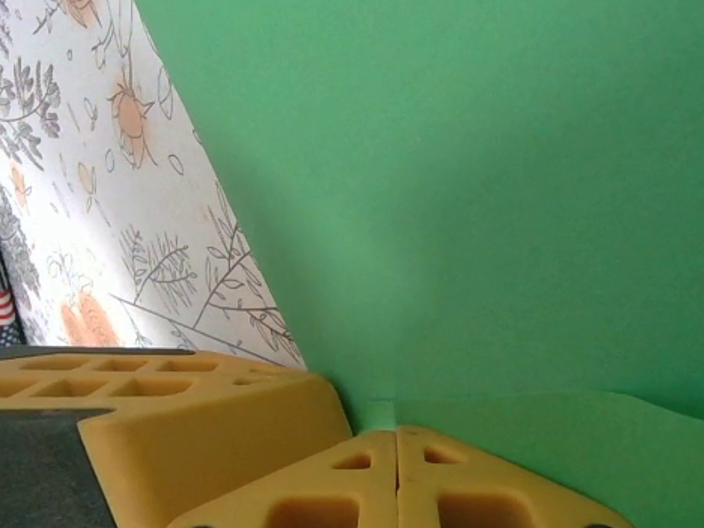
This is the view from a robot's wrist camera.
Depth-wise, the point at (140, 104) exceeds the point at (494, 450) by 5.0 cm.
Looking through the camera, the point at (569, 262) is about 5.9 cm away.
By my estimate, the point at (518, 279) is 6.5 cm from the camera.
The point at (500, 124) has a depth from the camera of 5.9 cm.
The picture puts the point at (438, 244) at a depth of 7.3 cm.
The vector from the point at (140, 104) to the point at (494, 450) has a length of 10.0 cm.
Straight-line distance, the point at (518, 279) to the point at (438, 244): 1.2 cm.
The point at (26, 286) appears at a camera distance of 31.7 cm.
